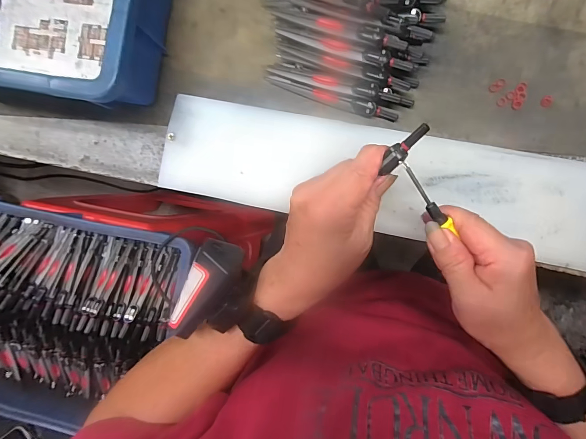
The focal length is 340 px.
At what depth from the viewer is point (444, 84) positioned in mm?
303

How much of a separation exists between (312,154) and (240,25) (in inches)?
5.78

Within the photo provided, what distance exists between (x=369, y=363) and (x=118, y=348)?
14.01 inches

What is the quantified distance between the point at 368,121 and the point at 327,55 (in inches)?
2.68

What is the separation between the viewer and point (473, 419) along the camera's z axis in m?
0.21

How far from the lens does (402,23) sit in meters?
0.27

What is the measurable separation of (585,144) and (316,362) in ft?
0.98

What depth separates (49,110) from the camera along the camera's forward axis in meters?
0.38

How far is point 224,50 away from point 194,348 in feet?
0.91

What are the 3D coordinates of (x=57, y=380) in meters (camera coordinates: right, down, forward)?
(-0.322, 0.224, 0.508)

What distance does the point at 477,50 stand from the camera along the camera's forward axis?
297 millimetres

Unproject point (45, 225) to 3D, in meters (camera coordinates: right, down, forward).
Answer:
(-0.359, 0.009, 0.540)

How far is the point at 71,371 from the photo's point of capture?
49.1 centimetres

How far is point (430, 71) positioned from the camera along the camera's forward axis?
30.5 centimetres

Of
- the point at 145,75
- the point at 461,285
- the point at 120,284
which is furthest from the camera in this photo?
the point at 120,284

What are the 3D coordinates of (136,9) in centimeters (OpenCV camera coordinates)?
(-12.4, -16.9, 28.8)

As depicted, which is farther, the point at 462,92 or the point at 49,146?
the point at 49,146

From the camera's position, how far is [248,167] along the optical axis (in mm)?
333

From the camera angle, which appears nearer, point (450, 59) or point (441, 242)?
point (441, 242)

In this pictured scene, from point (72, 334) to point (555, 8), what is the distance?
25.46 inches

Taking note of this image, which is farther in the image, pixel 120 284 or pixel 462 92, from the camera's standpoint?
pixel 120 284

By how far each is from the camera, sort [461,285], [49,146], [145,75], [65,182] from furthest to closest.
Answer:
[65,182] → [49,146] → [145,75] → [461,285]

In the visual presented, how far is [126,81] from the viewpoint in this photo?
300 millimetres
